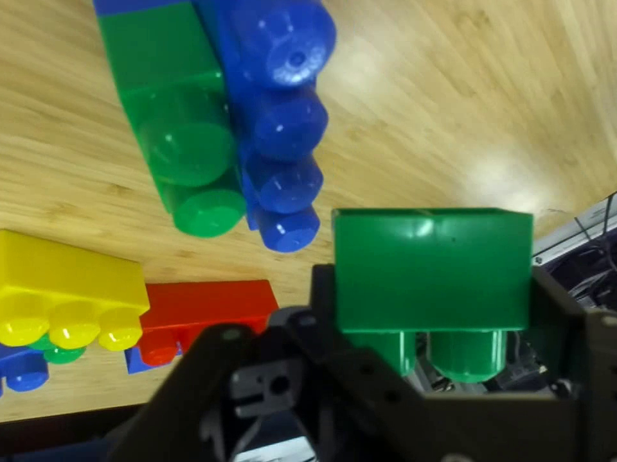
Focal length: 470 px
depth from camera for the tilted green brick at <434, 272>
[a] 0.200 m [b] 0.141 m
[b] 0.141 m
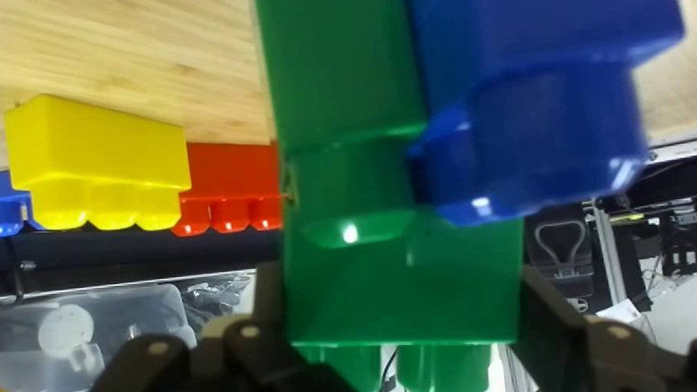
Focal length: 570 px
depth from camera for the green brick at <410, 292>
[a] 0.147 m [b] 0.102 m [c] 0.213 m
[a] 0.147 m
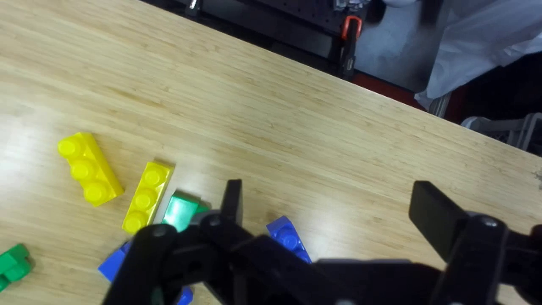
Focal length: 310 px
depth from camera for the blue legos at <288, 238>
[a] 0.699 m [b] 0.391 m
[b] 0.391 m
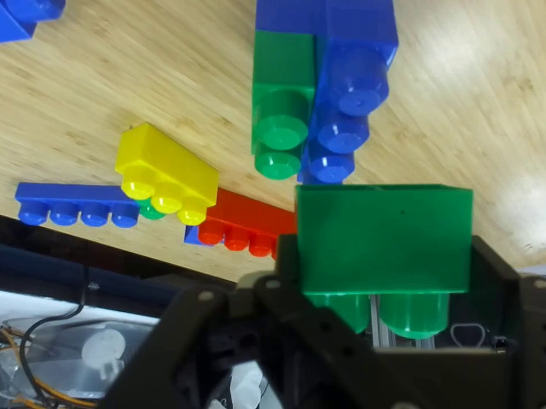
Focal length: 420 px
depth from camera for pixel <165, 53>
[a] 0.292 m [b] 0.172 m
[a] 0.292 m
